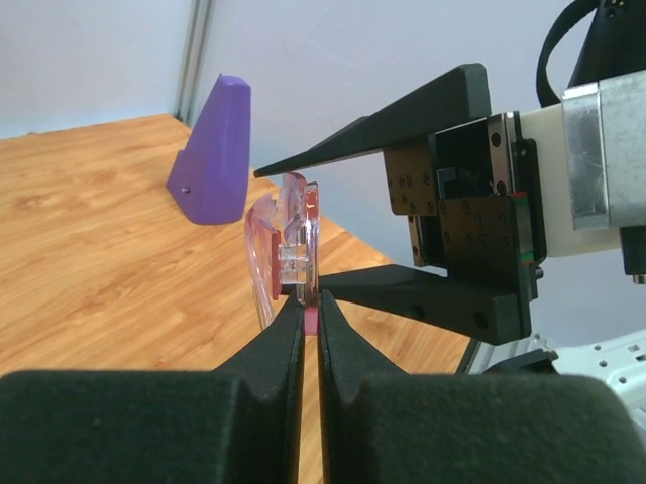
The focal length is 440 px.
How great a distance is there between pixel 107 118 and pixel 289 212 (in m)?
0.78

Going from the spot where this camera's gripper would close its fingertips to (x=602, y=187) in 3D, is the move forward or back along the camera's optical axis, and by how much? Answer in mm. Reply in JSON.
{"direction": "back", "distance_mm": 24}

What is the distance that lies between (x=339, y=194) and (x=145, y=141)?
1.164 ft

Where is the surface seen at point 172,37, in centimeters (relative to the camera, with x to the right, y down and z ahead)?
(-28.2, -38.1, 80.5)

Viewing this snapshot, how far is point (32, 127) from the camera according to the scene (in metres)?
0.67

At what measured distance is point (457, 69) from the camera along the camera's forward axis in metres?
0.17

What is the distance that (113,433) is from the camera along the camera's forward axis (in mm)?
30

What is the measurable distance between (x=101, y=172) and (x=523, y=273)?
640 mm

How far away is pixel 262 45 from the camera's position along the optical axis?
2.561ft

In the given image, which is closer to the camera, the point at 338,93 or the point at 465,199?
the point at 465,199

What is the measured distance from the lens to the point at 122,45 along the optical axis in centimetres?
72.9

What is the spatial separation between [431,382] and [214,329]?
486 mm

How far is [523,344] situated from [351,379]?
27.13 inches

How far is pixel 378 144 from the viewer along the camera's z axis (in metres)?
0.20

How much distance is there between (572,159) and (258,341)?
10.3 centimetres

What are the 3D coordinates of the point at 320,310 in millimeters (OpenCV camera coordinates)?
(-1, 19, 124)

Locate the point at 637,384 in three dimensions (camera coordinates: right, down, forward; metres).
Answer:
(0.260, 0.118, 0.362)

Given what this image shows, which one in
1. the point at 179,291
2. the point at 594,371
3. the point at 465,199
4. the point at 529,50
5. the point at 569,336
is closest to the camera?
the point at 465,199

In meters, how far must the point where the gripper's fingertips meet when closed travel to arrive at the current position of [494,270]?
0.09

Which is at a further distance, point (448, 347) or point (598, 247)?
point (448, 347)

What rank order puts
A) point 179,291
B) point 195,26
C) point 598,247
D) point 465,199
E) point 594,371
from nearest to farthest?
1. point 598,247
2. point 465,199
3. point 594,371
4. point 179,291
5. point 195,26

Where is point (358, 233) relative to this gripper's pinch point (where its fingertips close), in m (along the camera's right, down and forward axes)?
(0.068, -0.036, 0.645)

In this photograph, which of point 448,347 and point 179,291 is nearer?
point 179,291

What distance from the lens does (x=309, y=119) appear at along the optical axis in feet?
2.57

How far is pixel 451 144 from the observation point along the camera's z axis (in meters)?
0.21

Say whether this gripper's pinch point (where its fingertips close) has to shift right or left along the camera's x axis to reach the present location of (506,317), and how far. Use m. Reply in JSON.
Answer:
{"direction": "right", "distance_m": 0.078}

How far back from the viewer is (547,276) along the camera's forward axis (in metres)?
0.67
